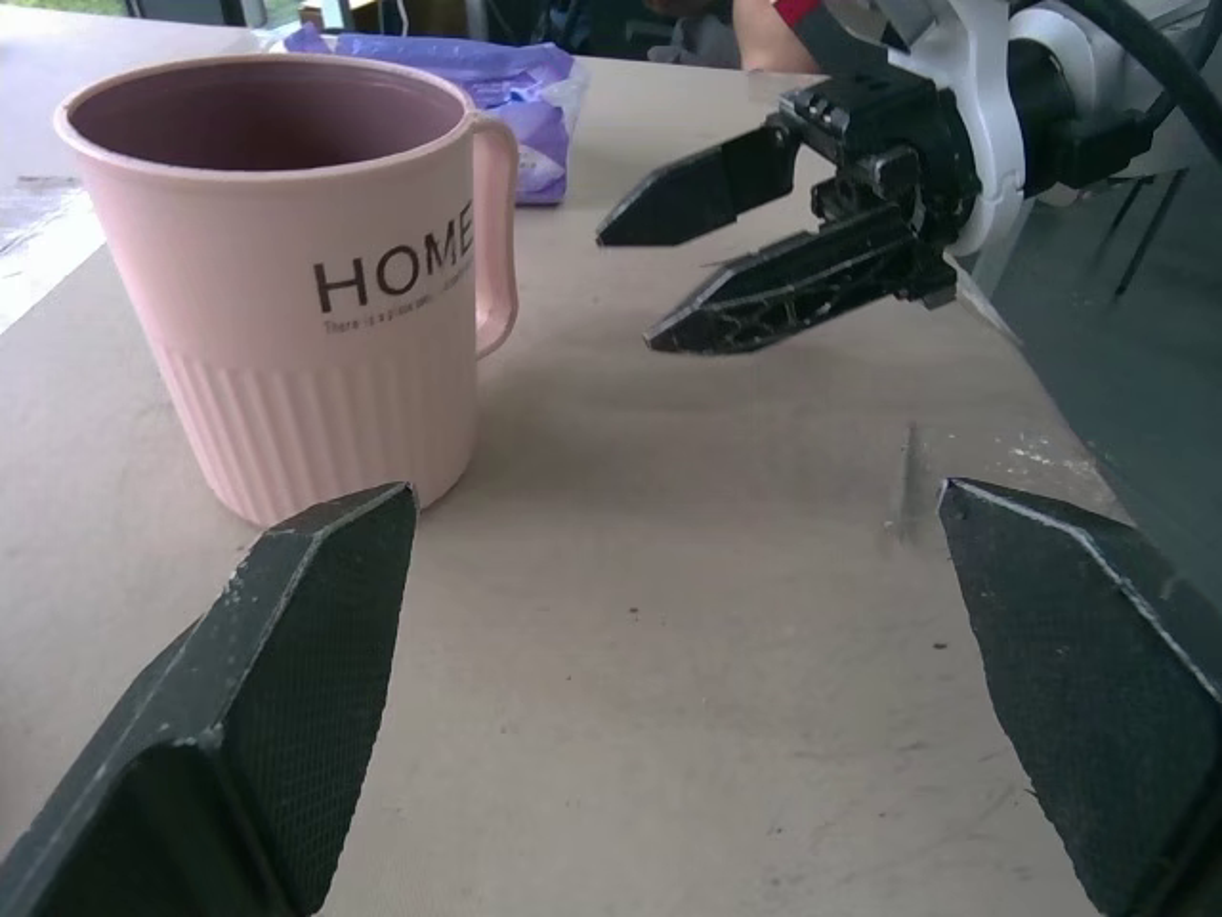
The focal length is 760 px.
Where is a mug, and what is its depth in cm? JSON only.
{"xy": [304, 289], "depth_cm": 14.6}
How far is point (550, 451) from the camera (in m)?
0.222
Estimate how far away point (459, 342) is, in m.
0.183
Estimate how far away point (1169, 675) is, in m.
0.061
